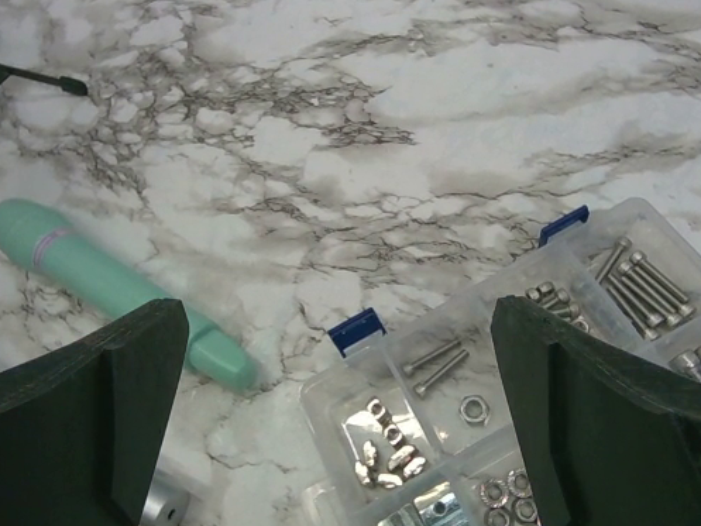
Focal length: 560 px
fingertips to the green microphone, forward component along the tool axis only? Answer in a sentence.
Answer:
The forward offset of the green microphone from the gripper's fingertips along the approach axis is 160 millimetres.
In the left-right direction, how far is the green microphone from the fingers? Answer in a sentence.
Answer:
I need to move sideways to line up with the green microphone, and the move is 211 millimetres to the left.
